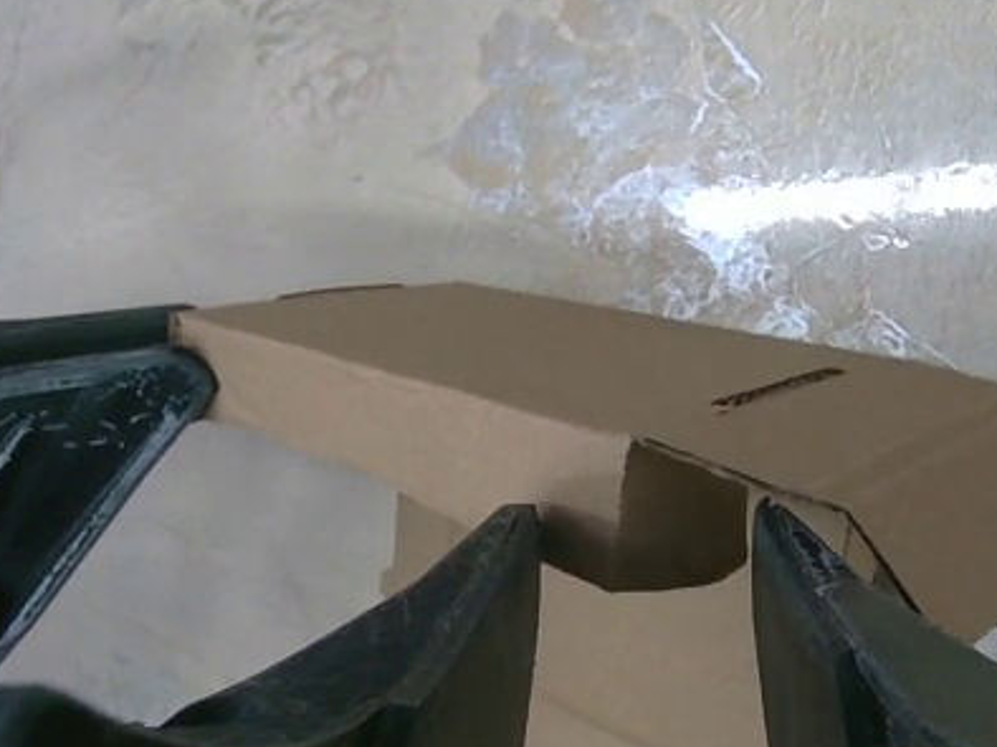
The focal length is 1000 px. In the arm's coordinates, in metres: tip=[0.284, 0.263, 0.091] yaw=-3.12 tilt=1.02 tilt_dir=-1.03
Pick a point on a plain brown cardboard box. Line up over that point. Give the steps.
Plain brown cardboard box: pixel (638, 426)
Spot straight below the gripper: (640, 525)
Gap right in the picture ≈ 0.000 m
Gap up in the picture ≈ 0.015 m
Picture right, in the arm's axes = (cos(yaw), sin(yaw)) = (cos(-3.12), sin(-3.12)) = (-1.000, -0.022)
Picture up, in the arm's axes = (-sin(yaw), cos(yaw)) = (0.022, -1.000)
Move = gap right × picture right + gap up × picture up = 0.000 × (-1.000, -0.022) + 0.015 × (0.022, -1.000) = (0.000, -0.015) m
Target = tip + move = (0.284, 0.263) + (0.000, -0.015) = (0.284, 0.248) m
Length of the move = √(0.000² + (-0.015)²) = 0.015 m
Lined up to begin with (within 0.02 m)? 0.015 < 0.02, so yes
